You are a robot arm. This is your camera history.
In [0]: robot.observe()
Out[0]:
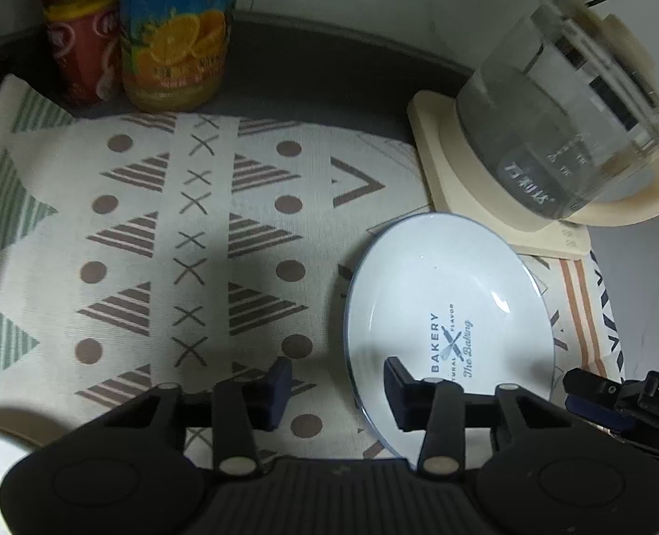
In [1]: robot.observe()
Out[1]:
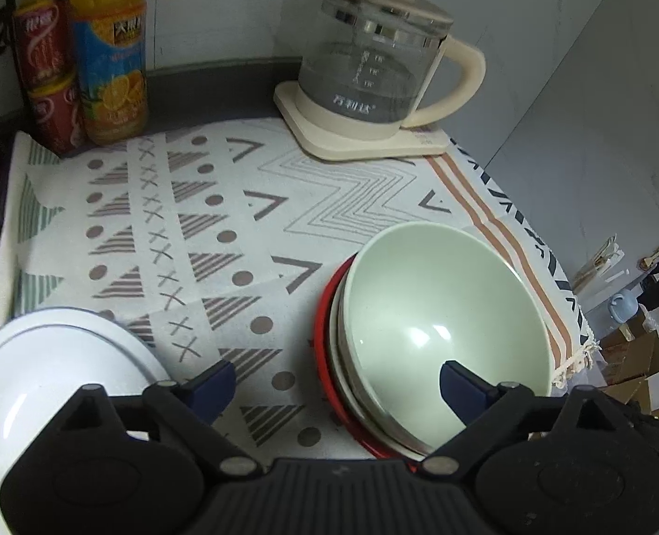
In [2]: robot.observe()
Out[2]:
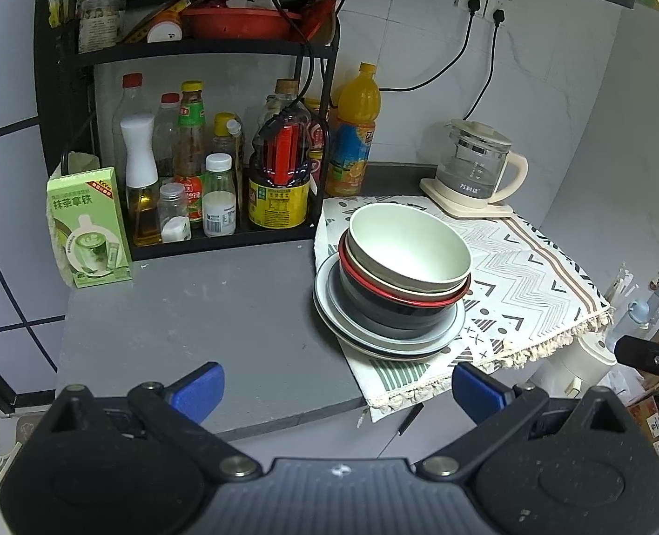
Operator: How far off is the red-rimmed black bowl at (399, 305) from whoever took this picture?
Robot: ~35.3 cm
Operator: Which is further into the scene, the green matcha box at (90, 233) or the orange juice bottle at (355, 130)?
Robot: The orange juice bottle
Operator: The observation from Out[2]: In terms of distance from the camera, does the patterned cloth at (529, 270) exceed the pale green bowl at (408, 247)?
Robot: Yes
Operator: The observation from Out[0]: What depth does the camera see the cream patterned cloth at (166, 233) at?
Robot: ~18.7 cm
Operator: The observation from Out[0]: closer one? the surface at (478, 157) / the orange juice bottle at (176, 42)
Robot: The orange juice bottle at (176, 42)
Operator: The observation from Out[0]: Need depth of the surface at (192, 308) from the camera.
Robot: ~17.8 cm
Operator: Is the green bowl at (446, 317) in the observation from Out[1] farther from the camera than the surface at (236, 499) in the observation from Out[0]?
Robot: Yes
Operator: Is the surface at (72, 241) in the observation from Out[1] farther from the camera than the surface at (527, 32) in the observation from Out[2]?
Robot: No
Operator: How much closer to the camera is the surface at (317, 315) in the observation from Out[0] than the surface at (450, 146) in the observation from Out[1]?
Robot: 27.2 cm
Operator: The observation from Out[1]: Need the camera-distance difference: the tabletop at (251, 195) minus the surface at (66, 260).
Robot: ~8.5 cm
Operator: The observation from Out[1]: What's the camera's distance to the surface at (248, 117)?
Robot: ~38.2 cm
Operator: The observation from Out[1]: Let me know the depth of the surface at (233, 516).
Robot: ~4.4 cm
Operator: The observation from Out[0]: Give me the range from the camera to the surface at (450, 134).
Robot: ~24.6 cm
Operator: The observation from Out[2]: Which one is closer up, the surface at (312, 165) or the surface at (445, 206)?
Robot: The surface at (312, 165)
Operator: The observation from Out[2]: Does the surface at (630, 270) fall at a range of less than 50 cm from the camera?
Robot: No
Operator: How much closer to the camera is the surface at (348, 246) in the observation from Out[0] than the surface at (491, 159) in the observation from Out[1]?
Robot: 76.0 cm
